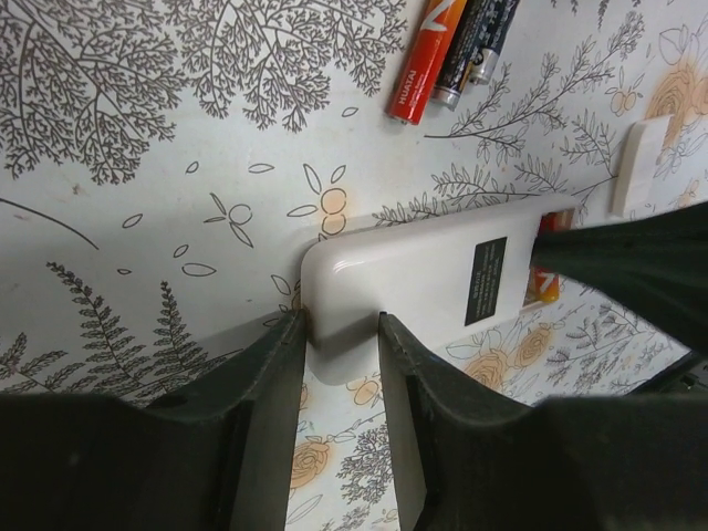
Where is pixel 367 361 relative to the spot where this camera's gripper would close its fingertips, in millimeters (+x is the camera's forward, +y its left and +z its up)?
(11, -10, -16)

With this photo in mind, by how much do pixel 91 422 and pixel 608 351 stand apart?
13.66 inches

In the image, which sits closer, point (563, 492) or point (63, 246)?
point (563, 492)

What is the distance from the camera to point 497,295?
18.1 centimetres

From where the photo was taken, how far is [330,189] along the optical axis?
0.14m

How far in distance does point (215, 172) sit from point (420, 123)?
72mm

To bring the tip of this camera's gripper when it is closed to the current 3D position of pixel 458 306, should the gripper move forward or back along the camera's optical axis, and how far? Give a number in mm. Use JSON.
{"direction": "forward", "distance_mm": 22}

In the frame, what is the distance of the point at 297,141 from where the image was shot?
0.13 m

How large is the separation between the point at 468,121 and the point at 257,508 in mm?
141

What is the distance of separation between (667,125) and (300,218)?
0.694ft

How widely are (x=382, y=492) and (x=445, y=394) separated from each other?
0.18 meters

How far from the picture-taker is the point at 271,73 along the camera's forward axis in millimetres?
118

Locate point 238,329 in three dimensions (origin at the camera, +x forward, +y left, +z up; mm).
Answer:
(145, 36, -20)

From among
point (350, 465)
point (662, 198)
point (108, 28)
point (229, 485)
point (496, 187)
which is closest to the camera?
point (229, 485)

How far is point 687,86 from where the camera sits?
222mm

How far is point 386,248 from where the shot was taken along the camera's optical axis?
0.14m

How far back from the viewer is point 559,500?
0.03 meters

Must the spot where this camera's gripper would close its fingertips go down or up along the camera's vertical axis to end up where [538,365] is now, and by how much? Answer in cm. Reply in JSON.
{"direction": "down", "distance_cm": 4.0}

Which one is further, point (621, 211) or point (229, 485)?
point (621, 211)

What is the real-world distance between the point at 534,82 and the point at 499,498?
0.17m

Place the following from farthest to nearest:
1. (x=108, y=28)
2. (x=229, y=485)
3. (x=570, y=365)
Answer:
(x=570, y=365)
(x=108, y=28)
(x=229, y=485)

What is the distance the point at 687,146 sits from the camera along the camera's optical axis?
24.6 cm

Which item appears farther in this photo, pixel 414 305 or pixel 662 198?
pixel 662 198

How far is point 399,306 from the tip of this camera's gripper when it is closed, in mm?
22

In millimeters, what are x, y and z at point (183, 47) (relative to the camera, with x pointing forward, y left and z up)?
(105, 40, 54)

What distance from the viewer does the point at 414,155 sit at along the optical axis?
0.15 m

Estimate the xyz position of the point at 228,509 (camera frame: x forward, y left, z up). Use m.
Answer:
(0.061, 0.017, -0.034)
